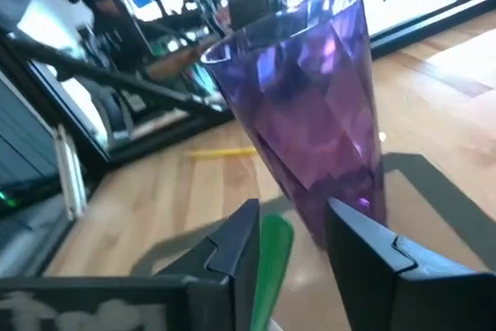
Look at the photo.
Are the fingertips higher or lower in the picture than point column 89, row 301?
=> The fingertips are higher in the picture.
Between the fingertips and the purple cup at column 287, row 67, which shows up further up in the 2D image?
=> The purple cup at column 287, row 67 is further up in the 2D image.
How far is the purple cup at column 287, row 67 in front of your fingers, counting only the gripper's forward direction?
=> Estimated 1.6 inches.
